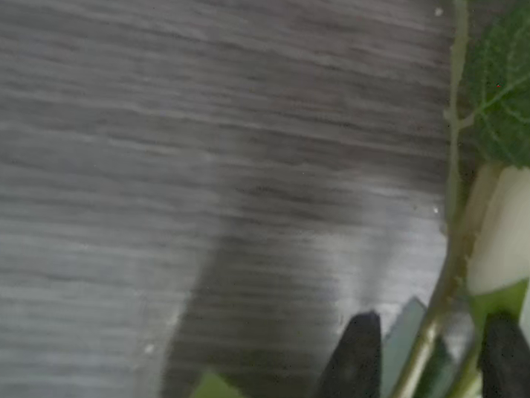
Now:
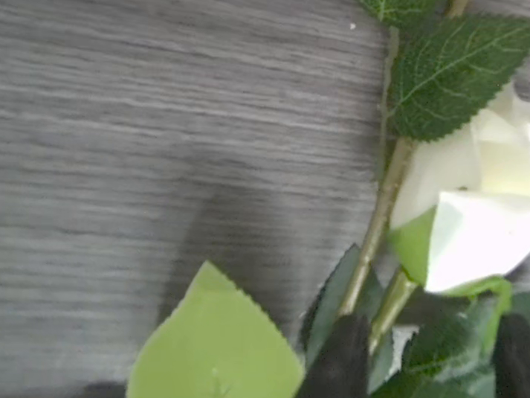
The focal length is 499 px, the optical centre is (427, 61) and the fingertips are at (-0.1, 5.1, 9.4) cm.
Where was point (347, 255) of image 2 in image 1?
[407, 311]
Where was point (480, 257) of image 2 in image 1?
out of view
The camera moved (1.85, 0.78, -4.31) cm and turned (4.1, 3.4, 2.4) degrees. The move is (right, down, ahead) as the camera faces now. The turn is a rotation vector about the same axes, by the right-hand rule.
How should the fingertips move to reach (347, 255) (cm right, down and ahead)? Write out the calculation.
Same point in image 1: (407, 311)
Lens distortion: small
Without the rotation = (407, 311) rotated by (-4.1, -3.4, -2.4) degrees = (388, 360)
Shift in y = 360 - 255 = 105 px
Pixels from centre = 360 - 61 = 299 px
Depth = (focal length * move down - pixels from centre * move ahead) / shift = (499 * 0.78 - 299 * (-4.31)) / 105 = (389.22 - (-1288.69)) / 105 = 1677.91 / 105 = 16.0 cm
Right of the camera ≈ -2.6 cm
Down from the camera ≈ 5.8 cm
Offset = (right, down, depth) - fingertips = (-2.6, 5.8, 16.0) - (-0.1, 5.1, 9.4) = (-2.5, 0.7, 6.6) cm
Would the fingertips close on that exact spot? no
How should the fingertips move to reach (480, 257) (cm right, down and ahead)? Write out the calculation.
Same point in image 1: out of view, so can't triangulate
Estimated depth ≈ 12.8 cm
Right of the camera ≈ 1.4 cm
Down from the camera ≈ 4.7 cm
Offset = (right, down, depth) - fingertips = (1.4, 4.7, 12.8) - (-0.1, 5.1, 9.4) = (1.5, -0.4, 3.4) cm
Would the fingertips close on that exact spot? no
